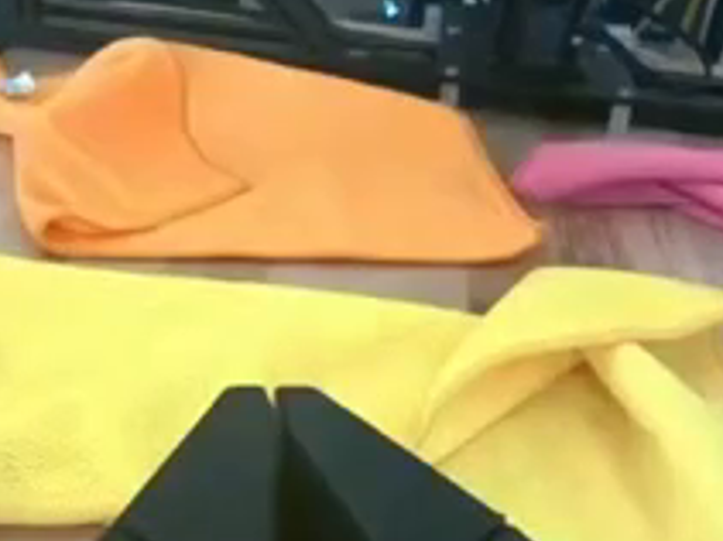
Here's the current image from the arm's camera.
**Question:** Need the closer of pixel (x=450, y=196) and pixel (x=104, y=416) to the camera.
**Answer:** Pixel (x=104, y=416).

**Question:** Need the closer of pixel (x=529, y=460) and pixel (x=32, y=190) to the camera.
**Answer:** Pixel (x=529, y=460).

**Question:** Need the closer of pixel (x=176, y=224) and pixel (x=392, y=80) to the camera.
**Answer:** Pixel (x=176, y=224).

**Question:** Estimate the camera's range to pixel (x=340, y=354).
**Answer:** 422 mm.

